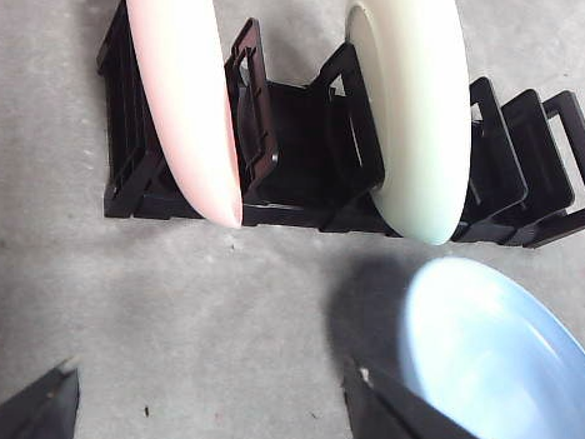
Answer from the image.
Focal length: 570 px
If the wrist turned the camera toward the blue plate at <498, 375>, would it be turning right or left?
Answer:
Right
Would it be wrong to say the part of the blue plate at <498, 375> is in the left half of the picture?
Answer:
Yes
